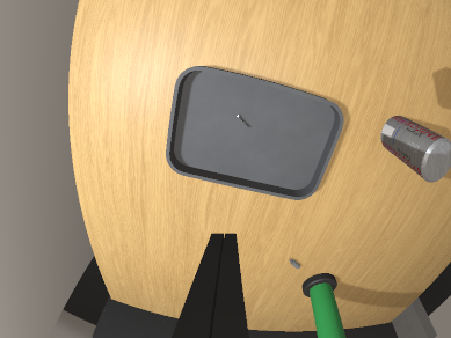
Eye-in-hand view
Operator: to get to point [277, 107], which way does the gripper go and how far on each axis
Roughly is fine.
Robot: 0.05 metres to the right, then 0.01 metres up, then 0.26 metres forward.
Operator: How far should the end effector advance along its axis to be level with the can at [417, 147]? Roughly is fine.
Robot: 0.16 metres.
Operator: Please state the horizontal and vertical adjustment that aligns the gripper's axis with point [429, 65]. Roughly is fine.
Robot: 0.33 metres to the right, then 0.11 metres up.
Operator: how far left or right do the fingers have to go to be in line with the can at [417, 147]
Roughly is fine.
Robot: 0.23 metres to the right.
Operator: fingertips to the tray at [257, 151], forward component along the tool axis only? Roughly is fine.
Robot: 0.26 metres.
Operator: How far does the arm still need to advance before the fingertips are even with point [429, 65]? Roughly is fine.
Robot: 0.26 metres.
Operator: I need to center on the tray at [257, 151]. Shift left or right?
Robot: Right.
